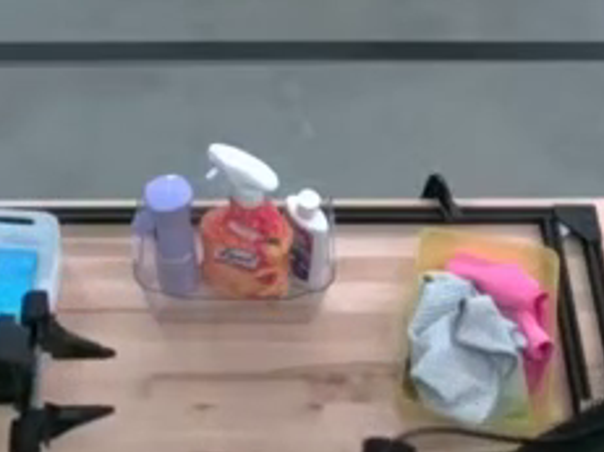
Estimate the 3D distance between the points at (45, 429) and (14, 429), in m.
0.03
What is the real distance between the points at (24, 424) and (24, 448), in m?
0.02
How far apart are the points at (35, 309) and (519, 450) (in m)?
0.49
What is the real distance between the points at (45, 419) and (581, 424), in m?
0.49
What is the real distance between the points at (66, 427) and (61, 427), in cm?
0.5
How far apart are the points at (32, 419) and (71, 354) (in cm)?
10.7
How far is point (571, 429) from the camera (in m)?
0.69
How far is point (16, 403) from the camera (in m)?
0.85
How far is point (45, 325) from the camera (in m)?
0.89
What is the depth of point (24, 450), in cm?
80.0
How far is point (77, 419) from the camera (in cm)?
84.2
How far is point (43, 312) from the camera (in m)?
0.87
